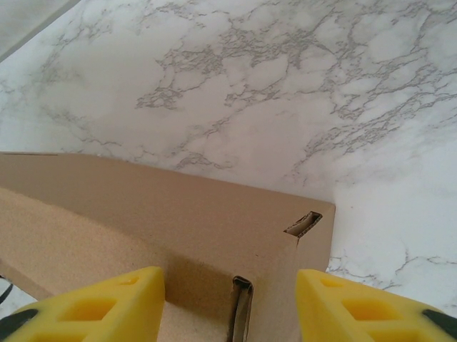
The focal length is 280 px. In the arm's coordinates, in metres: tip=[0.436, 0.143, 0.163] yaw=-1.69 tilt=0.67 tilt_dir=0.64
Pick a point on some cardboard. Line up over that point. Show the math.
Cardboard: at (86, 220)
Spot straight below the gripper: (230, 281)
Error right in the image ≈ -0.071 m
Error up in the image ≈ 0.017 m
Image right, in the arm's axes = (cos(yaw), sin(yaw)) = (cos(-1.69), sin(-1.69)) = (-0.119, -0.993)
Image up, in the arm's axes = (-sin(yaw), cos(yaw)) = (0.993, -0.119)
Move = error right × image right + error up × image up = -0.071 × (-0.119, -0.993) + 0.017 × (0.993, -0.119) = (0.025, 0.068) m
Goal = tip + move = (0.436, 0.143) + (0.025, 0.068) = (0.461, 0.211) m
Distance to move = √(0.025² + 0.068²) = 0.072 m
Already lined up (within 0.02 m)? 0.072 ≥ 0.02, so no
